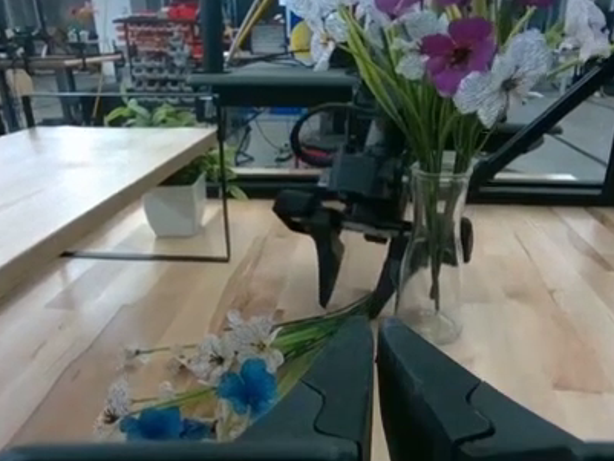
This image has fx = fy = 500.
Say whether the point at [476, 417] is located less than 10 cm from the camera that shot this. Yep
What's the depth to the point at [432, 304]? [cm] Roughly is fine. 43
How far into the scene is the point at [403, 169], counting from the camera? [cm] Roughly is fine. 44
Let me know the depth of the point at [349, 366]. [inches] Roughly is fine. 3
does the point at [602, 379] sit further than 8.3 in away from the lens Yep
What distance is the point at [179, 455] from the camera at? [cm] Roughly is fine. 3
